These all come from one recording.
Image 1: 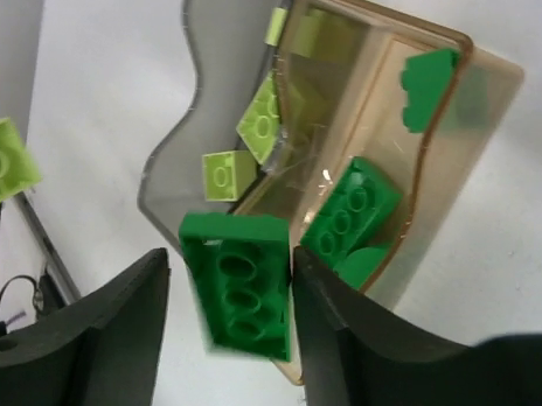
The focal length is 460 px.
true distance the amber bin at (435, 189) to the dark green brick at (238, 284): 0.126 m
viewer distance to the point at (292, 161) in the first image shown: 0.246 m
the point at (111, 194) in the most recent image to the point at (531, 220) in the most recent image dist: 0.383 m
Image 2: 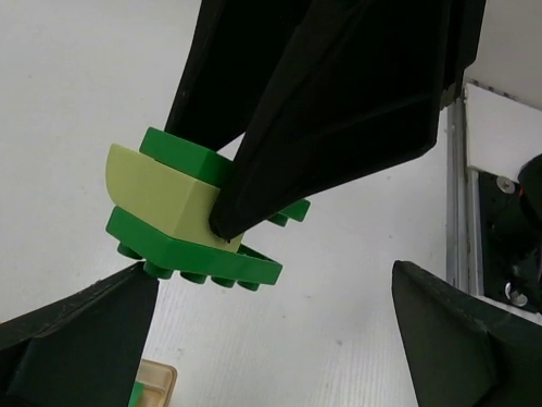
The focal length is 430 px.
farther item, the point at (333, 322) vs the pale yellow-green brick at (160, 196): the point at (333, 322)
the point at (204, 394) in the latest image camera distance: 0.353 m
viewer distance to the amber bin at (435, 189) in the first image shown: 0.224 m
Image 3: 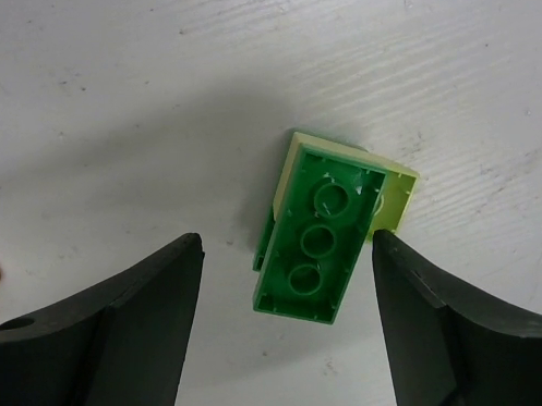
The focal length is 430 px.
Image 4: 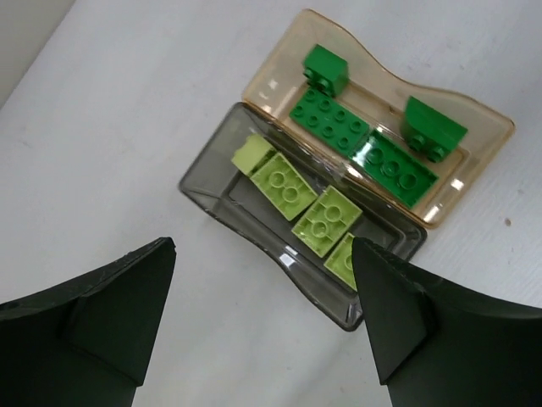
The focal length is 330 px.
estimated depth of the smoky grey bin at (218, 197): 0.300 m
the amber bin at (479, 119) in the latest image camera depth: 0.204 m
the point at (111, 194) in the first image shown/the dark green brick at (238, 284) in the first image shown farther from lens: the point at (111, 194) in the first image shown
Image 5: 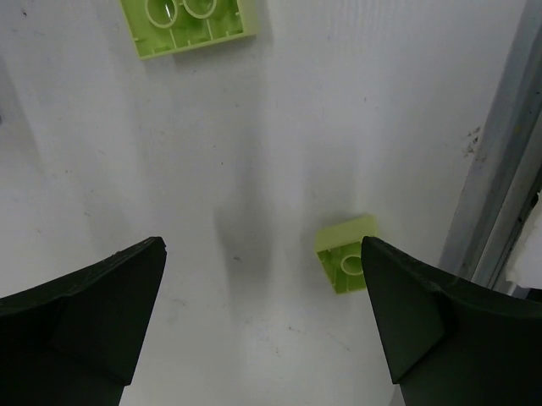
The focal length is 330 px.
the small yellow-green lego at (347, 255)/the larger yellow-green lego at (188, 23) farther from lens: the small yellow-green lego
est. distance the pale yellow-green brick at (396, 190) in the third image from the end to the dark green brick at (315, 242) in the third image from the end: 0.037 m
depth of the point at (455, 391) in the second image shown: 0.090 m
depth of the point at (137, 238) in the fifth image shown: 0.212 m
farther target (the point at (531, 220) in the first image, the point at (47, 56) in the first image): the point at (47, 56) in the first image
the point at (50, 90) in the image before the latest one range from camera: 0.374 m
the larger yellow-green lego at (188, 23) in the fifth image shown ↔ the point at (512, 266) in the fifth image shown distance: 0.194 m
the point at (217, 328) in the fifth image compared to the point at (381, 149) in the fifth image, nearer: the point at (381, 149) in the fifth image
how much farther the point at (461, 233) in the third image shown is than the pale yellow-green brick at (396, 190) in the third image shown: 0.040 m
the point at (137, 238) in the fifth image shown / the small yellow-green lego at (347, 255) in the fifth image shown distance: 0.132 m
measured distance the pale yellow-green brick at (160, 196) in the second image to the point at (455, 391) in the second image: 0.096 m
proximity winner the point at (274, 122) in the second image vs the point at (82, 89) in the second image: the point at (274, 122) in the second image
